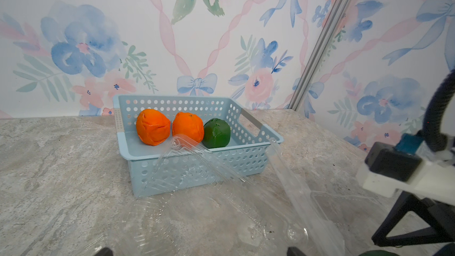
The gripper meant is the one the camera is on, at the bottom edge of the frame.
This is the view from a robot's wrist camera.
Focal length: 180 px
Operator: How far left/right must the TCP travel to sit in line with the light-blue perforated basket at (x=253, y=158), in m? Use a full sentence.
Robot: The lateral move that lines the hand up with the light-blue perforated basket at (x=253, y=158) is 0.101 m right.
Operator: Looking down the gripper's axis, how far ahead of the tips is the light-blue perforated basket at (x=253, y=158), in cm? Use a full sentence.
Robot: In the pointing direction, the distance still to close between the jaws and the light-blue perforated basket at (x=253, y=158) is 24.3 cm.
